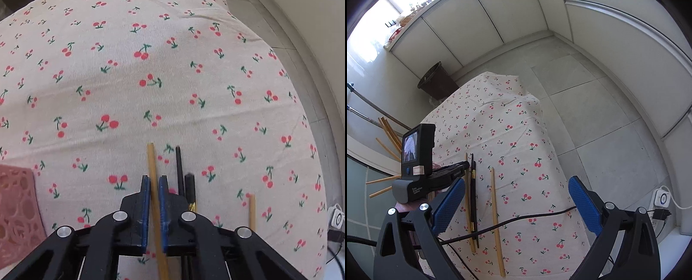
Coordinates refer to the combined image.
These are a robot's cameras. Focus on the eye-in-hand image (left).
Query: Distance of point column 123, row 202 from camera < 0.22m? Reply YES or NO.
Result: YES.
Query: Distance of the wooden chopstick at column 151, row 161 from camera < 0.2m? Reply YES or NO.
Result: YES.
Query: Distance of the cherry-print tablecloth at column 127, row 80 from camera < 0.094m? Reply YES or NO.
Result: NO.
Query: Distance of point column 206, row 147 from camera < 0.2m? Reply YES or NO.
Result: YES.
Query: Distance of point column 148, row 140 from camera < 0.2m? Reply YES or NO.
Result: YES.
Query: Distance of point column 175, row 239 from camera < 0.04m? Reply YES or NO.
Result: NO.
